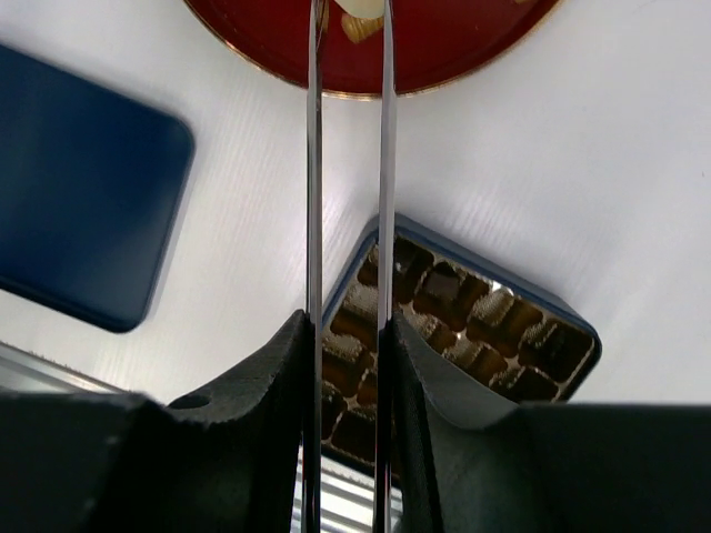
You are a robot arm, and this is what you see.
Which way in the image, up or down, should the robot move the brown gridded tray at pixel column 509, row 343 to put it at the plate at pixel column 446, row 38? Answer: Up
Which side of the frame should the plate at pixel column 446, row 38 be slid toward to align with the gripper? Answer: Left
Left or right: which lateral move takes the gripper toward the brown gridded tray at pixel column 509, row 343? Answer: Right
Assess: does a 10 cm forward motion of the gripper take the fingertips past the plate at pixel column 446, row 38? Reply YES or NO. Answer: NO
